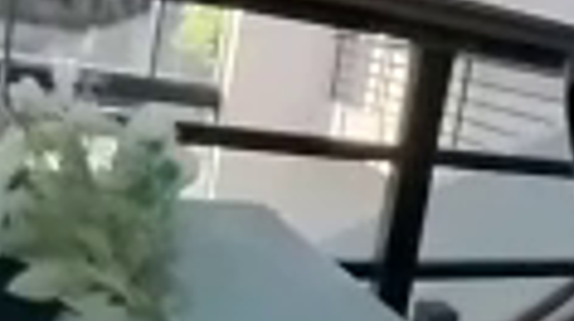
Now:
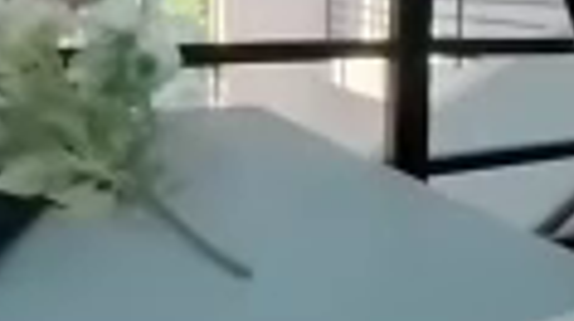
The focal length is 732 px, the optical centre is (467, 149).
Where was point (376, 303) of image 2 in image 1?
out of view
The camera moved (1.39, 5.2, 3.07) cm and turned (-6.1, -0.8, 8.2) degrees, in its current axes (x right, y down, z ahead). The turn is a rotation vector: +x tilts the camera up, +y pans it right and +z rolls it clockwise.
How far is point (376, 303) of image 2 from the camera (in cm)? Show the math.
Same point in image 1: out of view, so can't triangulate
Estimated depth ≈ 29.0 cm
